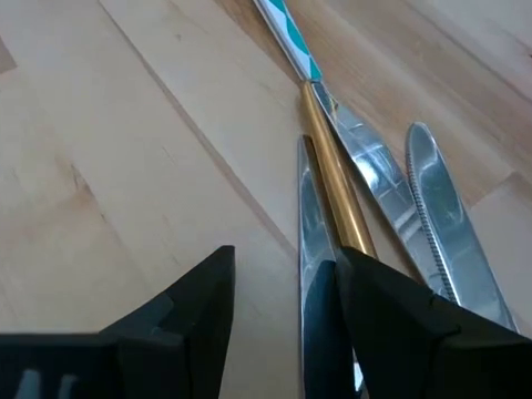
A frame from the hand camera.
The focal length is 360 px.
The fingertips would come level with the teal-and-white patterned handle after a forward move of 7.4 cm.
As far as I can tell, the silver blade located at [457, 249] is 11.5 cm from the camera.
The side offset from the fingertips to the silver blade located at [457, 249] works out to 5.5 cm right.
